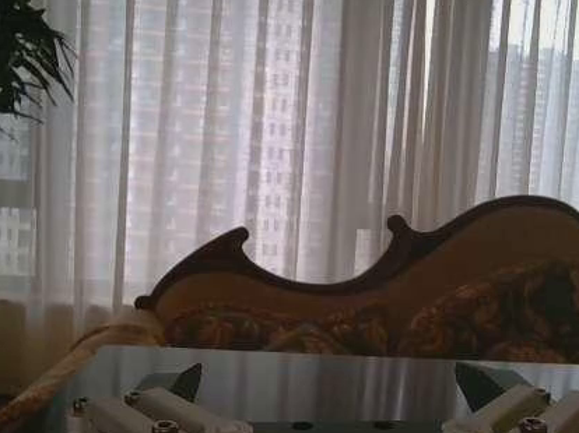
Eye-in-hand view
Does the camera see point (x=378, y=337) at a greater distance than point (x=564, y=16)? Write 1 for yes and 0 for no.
0
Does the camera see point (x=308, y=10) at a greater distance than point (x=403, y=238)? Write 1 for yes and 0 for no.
1
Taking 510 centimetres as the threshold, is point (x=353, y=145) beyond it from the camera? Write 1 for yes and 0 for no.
0
